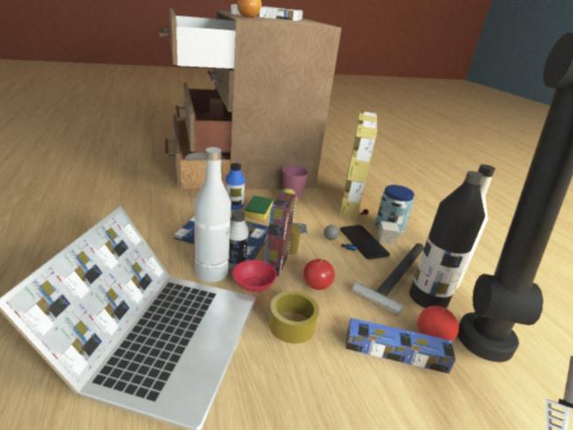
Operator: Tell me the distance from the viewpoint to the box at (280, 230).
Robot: 85.1 centimetres
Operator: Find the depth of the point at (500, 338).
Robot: 75.6 centimetres
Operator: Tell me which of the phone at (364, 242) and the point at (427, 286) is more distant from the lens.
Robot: the phone at (364, 242)
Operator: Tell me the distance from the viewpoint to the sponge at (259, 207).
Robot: 114.3 centimetres
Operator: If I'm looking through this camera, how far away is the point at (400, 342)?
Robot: 72.1 centimetres
